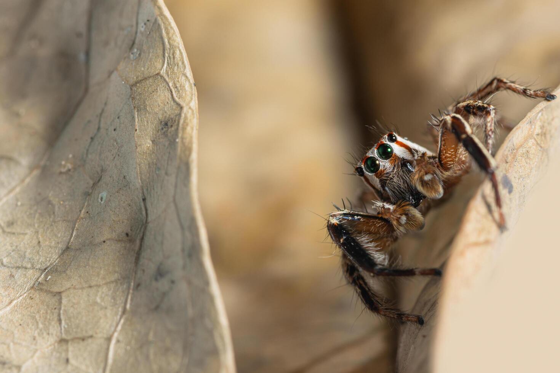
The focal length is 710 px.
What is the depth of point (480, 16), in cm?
3.6
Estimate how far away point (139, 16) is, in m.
0.03
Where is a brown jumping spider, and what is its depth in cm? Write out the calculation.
Position in the image: (414, 190)
Opposite edges: (345, 276), (503, 79)
Apparent span = √((503 - 345)² + (276 - 79)²) = 253 px
True span ≈ 1.2 cm
Distance from the camera = focal length · true span / apparent span = 710 · 1.2 / 253 = 3.4 cm
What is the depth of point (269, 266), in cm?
3.8
